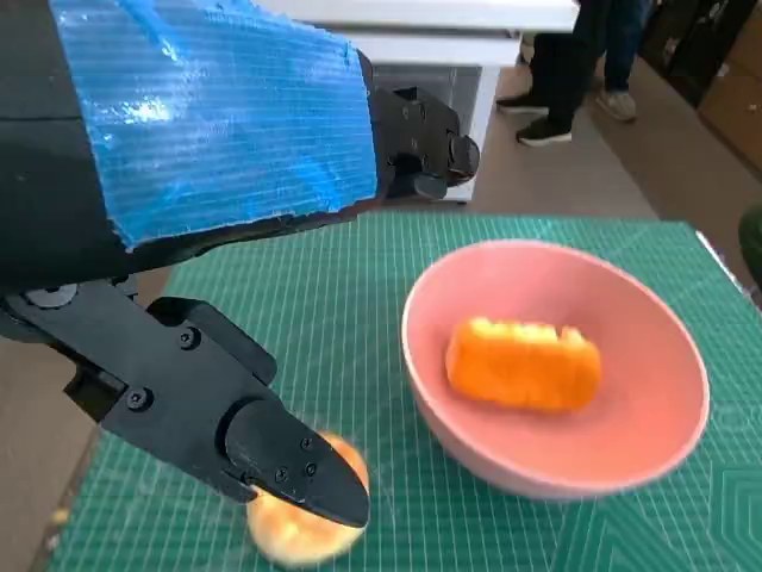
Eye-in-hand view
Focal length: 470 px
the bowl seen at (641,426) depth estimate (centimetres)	30.5
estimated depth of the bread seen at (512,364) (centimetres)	31.9
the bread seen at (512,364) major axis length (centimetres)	10.5
